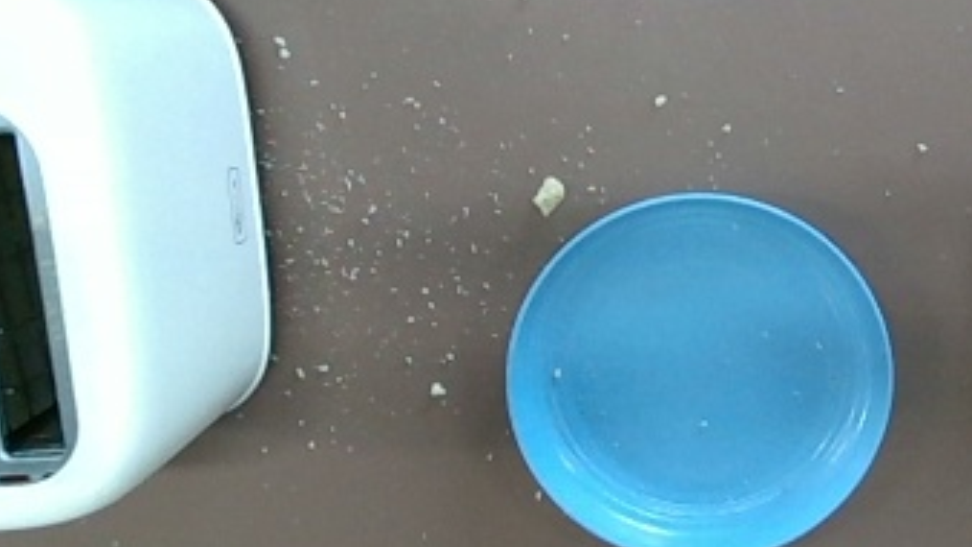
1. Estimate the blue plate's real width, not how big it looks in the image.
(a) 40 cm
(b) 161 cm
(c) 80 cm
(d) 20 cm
(d) 20 cm
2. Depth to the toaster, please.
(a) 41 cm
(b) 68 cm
(a) 41 cm
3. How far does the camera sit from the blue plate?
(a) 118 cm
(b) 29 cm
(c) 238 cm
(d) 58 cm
(d) 58 cm
